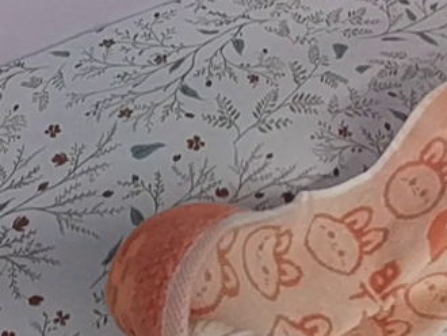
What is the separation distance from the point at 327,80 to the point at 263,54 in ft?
0.26

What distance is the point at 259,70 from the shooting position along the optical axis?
488mm

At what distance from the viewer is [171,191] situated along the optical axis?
1.275 ft

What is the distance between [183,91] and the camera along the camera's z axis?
467 millimetres

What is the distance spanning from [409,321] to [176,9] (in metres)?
0.45

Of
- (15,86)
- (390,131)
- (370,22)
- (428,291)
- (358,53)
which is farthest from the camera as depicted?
(370,22)

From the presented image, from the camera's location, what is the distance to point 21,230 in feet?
1.18

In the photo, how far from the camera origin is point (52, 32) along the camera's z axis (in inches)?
20.10

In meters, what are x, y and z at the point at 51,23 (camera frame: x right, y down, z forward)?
(-0.203, -0.170, 0.501)

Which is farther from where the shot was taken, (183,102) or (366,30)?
(366,30)

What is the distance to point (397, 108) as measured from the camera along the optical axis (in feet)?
1.49

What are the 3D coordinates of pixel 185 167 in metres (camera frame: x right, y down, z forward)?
(-0.034, -0.001, 0.404)

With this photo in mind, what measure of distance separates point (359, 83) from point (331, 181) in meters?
0.14

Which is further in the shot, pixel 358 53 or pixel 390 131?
pixel 358 53

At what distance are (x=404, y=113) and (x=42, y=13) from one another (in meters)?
0.42

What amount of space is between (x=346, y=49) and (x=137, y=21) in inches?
10.11

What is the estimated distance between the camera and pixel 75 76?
48.2 cm

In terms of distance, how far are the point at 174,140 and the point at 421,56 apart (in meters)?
0.32

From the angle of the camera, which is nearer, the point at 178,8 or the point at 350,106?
the point at 350,106

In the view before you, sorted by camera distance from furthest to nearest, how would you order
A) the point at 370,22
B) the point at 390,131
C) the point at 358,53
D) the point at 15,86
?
the point at 370,22
the point at 358,53
the point at 15,86
the point at 390,131

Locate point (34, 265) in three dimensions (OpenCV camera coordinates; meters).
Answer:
(-0.149, 0.078, 0.341)

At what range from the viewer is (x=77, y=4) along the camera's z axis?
50.6cm

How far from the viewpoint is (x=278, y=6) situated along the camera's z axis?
0.57 metres
